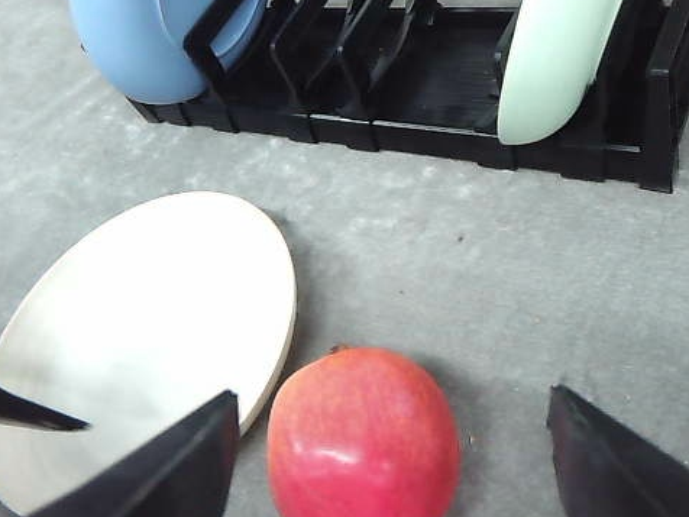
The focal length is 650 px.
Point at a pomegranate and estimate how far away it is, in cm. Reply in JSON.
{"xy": [362, 451], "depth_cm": 22.9}
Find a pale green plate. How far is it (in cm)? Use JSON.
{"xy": [575, 9], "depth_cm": 23.0}
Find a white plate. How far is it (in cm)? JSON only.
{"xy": [149, 314], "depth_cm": 40.3}
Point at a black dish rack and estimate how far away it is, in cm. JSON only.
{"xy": [423, 68], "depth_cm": 42.8}
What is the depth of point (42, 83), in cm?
61.8
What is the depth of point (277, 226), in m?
0.404
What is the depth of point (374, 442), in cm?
23.0
